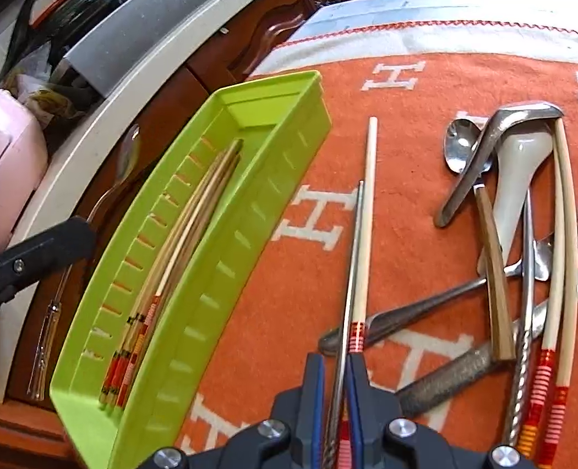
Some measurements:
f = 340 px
depth of point (169,429)
about 0.166 metres
depth of point (127,282)
about 0.248 metres
depth of point (449,60)
about 0.235 metres
depth of point (425,233)
about 0.165 metres
depth of point (77,446)
about 0.147 metres
depth of point (244,183)
about 0.187 metres
please estimate depth for point (116,338)
about 0.241 metres
